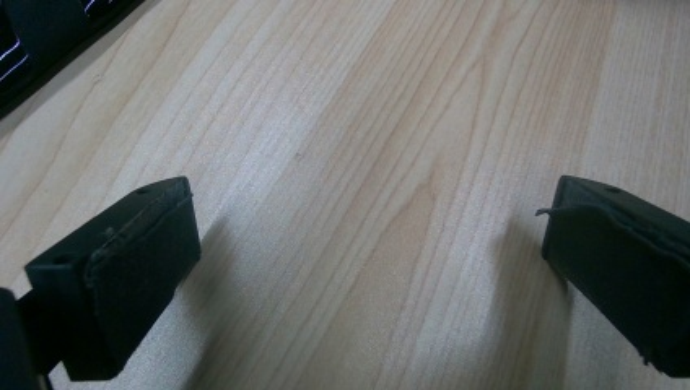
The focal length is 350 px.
Give an estimate of the distance between the glove at (33, 41) and the spot at (280, 147).
Options: 176mm | 125mm | 89mm
89mm
How much distance lies between the spot at (135, 109) and the spot at (393, 64), point to point?
Options: 131mm | 87mm | 58mm
87mm
How far is the glove at (33, 41) from where the picture was taken?
Options: 115mm | 65mm | 36mm | 204mm
115mm
Depth reading at the spot at (393, 64)?
Options: 74mm | 123mm
123mm
